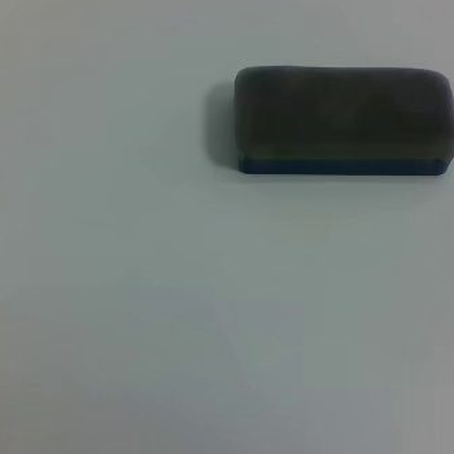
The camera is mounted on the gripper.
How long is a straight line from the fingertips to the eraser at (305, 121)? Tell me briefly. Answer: The distance separating the eraser at (305, 121) from the fingertips is 0.304 m.
